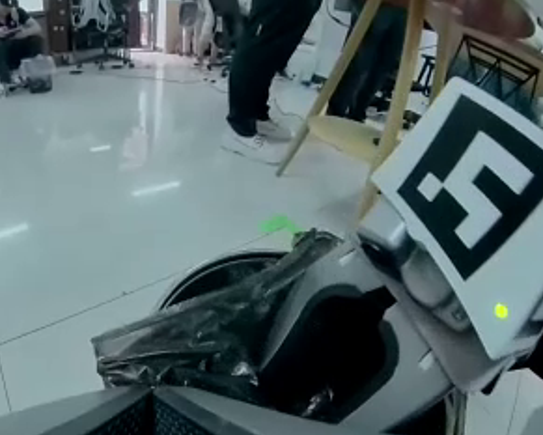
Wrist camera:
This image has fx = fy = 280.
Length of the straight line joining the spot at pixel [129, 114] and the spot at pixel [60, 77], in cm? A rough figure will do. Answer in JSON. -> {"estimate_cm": 169}
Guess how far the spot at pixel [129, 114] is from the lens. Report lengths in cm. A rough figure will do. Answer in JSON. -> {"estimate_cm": 145}
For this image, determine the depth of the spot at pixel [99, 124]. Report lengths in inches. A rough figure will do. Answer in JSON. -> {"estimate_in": 49}
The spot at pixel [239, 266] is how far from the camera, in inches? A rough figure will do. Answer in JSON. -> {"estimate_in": 10}
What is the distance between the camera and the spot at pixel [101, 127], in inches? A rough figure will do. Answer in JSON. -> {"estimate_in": 48}
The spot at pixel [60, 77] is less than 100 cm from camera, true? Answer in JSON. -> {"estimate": false}
